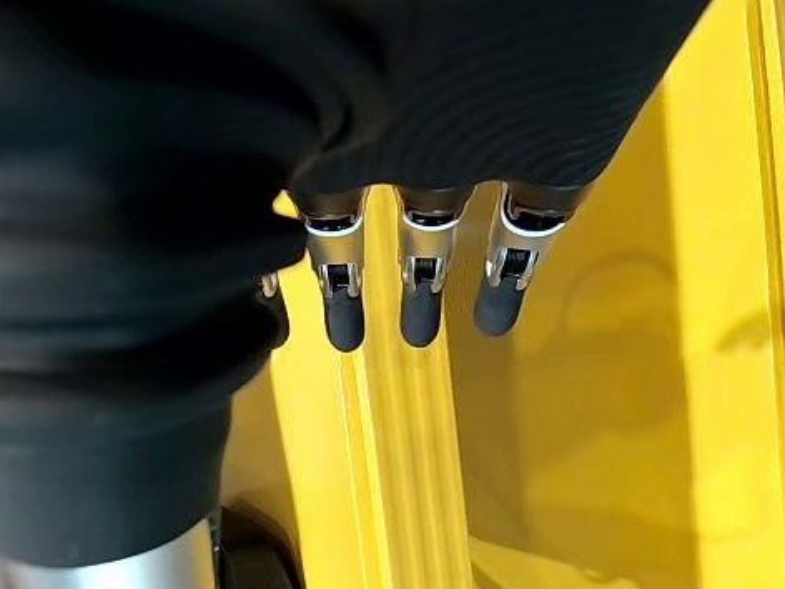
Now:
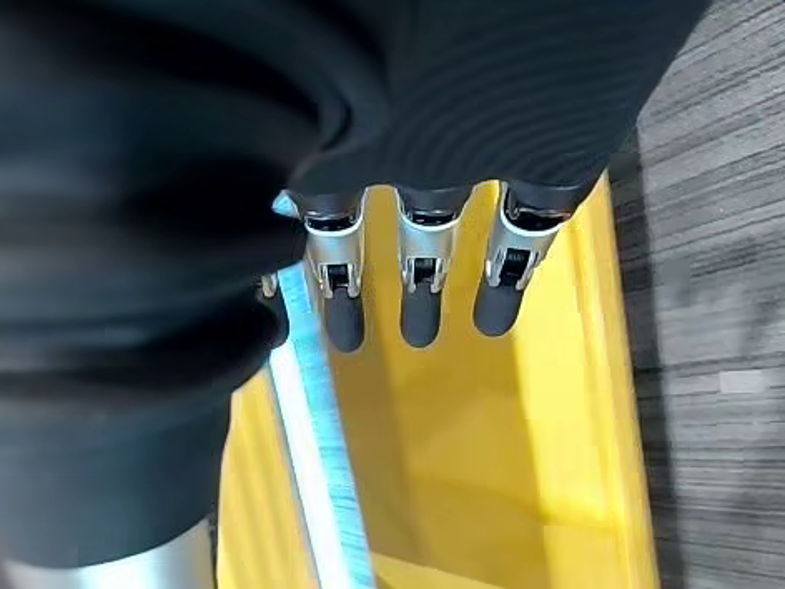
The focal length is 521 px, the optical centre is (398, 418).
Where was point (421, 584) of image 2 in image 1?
[526, 575]
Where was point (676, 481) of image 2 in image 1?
out of view
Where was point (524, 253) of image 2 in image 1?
on the gripper
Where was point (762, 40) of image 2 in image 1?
out of view
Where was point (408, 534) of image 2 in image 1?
[515, 518]
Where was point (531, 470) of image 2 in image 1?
[685, 440]
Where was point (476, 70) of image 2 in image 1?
on the gripper
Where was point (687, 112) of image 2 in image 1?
out of view
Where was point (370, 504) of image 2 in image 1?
[472, 485]
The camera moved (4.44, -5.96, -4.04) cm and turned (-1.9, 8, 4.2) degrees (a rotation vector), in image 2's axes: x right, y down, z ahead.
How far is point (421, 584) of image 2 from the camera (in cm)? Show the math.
In image 1: (526, 575)
Lens distortion: small
Without the rotation = (526, 575) rotated by (1.9, -8, -4.2) degrees = (460, 546)
Shift in x = 460 - 421 = 39 px
Pixels from centre = 460 - 398 = 62 px
Depth = (focal length · move right - pixels from centre · move ahead) / shift = (521 · 4.44 - 62 · (-4.04)) / 39 = (2313.24 - (-250.48)) / 39 = 2563.72 / 39 = 65.7 cm
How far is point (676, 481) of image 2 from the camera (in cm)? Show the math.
In image 1: out of view, so can't triangulate
Estimated depth ≈ 54.9 cm
